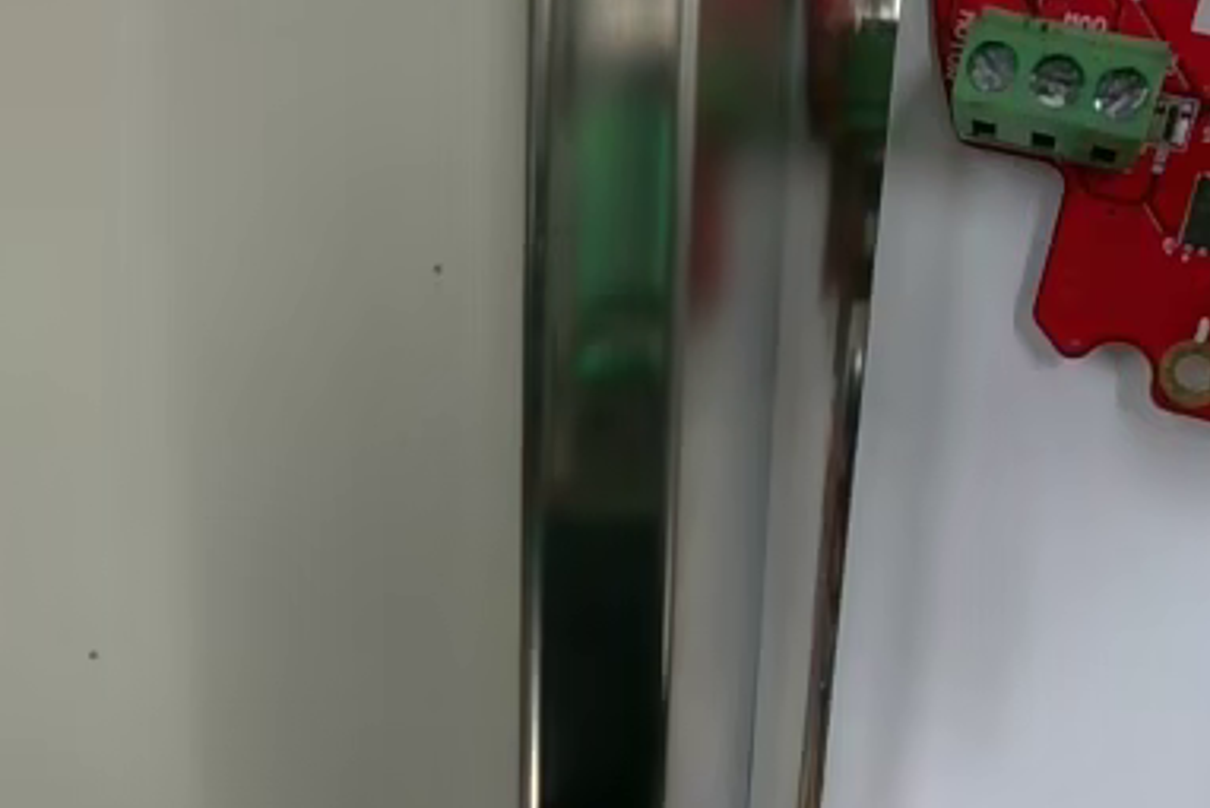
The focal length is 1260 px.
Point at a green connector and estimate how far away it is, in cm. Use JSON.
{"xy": [1021, 83], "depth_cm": 9.4}
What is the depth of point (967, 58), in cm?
9.4
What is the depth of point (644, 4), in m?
0.08
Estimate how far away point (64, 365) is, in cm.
13.0
